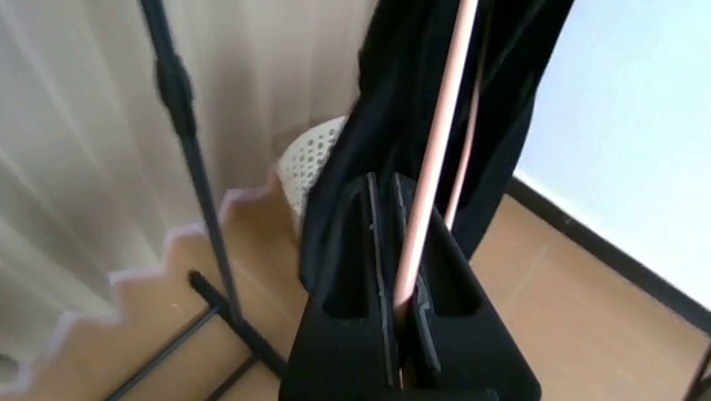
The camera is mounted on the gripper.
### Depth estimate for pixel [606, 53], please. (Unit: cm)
103.2 cm

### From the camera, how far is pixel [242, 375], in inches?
41.0 in

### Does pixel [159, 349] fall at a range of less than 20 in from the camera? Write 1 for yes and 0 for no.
0

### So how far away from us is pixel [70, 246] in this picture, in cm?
86.0 cm

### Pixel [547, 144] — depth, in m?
1.280 m

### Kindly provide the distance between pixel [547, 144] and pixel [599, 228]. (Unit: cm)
32.7 cm

